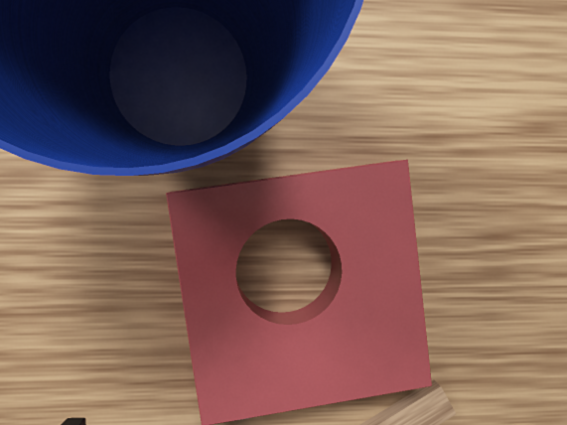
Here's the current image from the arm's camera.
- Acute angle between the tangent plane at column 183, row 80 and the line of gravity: 90 deg
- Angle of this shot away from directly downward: 9 deg
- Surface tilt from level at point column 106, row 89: 77 deg
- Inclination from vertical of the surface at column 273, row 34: 7 deg
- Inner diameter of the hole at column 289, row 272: 0.047m
